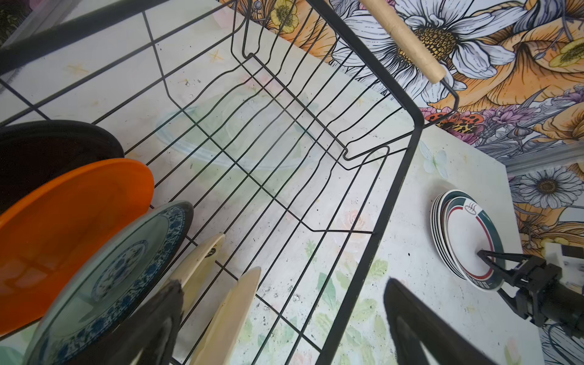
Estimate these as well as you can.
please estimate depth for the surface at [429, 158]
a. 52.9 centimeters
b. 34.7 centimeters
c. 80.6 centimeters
a
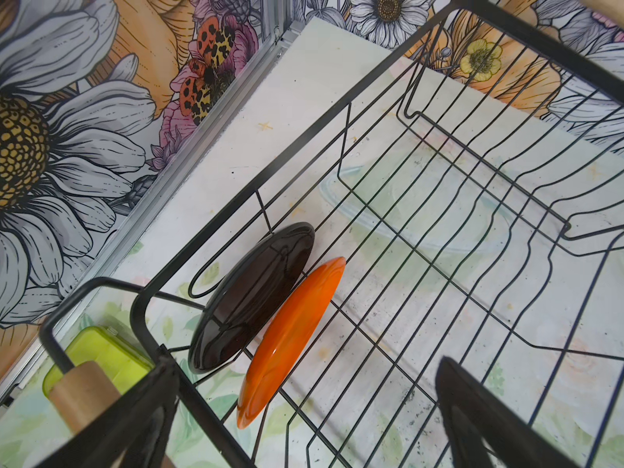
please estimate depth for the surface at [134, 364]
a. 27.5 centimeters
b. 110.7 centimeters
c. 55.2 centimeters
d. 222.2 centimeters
a
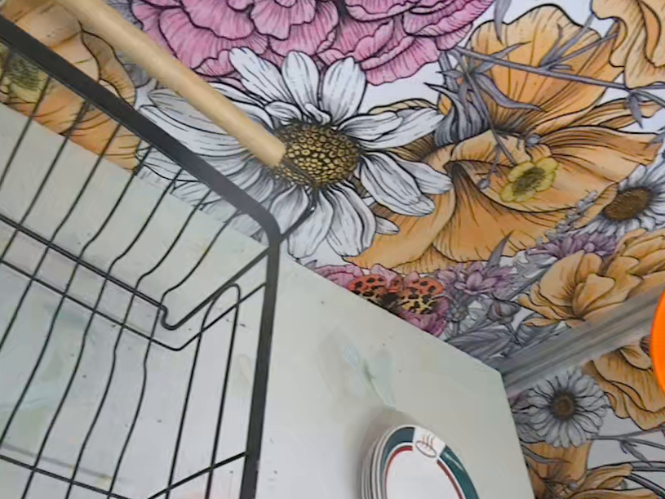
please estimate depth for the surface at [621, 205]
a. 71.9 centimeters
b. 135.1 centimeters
a
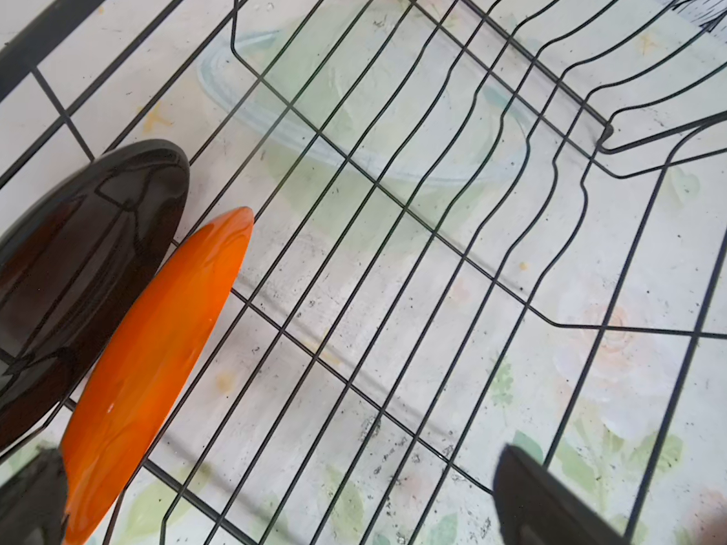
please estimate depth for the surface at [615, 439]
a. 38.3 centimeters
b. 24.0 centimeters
a
